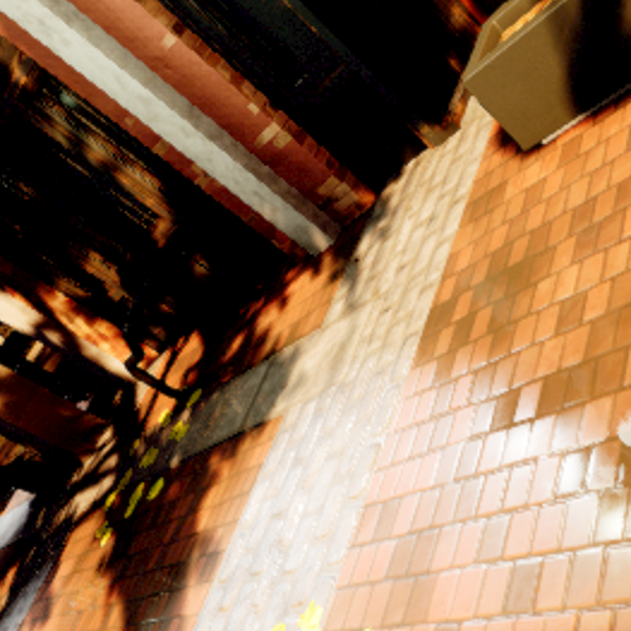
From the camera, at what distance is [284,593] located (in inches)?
137

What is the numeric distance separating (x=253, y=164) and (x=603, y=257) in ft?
11.5

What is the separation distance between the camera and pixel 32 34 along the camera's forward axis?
19.1 feet

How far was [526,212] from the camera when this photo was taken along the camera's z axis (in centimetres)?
385

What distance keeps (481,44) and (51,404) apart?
21.3 ft

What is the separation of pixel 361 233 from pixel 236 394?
4.89ft

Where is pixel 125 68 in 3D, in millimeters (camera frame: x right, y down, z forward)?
(-1131, -1526, 5768)

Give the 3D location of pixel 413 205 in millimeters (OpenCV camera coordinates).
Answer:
(675, -694, 5202)

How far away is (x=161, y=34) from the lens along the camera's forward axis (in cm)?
562

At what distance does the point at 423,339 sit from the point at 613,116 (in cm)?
141

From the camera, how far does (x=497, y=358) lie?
324 cm

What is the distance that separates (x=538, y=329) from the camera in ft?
10.1

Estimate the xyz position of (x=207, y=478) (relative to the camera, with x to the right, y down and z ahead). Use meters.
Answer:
(-0.70, 1.13, 5.40)

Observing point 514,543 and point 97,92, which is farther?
point 97,92

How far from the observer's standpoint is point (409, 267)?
15.2 feet

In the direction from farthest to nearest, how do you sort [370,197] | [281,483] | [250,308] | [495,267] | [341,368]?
[250,308] > [370,197] > [341,368] > [281,483] > [495,267]

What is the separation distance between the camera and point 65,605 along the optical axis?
252 inches

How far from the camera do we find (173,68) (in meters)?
5.79

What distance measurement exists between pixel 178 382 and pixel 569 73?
16.5 ft

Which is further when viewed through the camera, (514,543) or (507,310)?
(507,310)

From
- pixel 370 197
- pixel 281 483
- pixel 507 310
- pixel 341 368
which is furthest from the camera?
pixel 370 197

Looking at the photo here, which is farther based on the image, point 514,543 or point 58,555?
point 58,555

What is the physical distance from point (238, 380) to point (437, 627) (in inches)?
148
